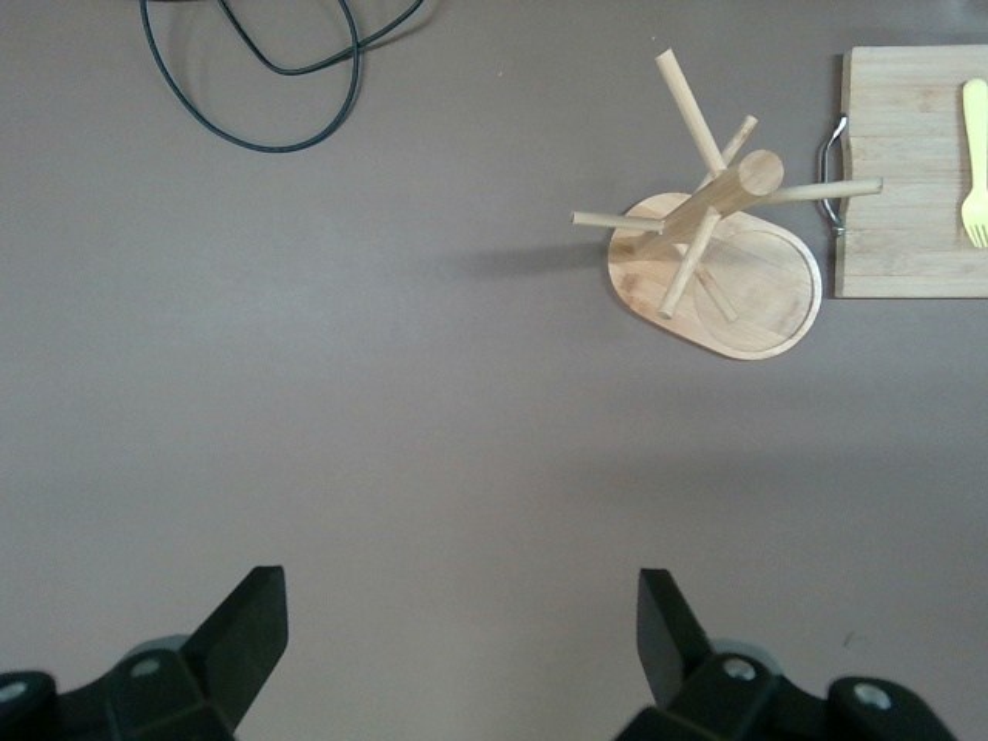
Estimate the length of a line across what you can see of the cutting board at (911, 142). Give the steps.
Actual size ≈ 23.9 cm
Endpoints: (911, 47), (911, 297)
Apparent size = 297 - 47 = 250 px
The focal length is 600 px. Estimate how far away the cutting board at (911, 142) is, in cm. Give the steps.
Depth = focal length * actual size / apparent size = 600 * 23.9 / 250 = 57.4 cm
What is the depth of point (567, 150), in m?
0.60
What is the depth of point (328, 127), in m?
0.60
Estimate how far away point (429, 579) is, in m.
0.64
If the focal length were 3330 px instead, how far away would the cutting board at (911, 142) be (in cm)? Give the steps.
Depth = focal length * actual size / apparent size = 3330 * 23.9 / 250 = 318.3 cm
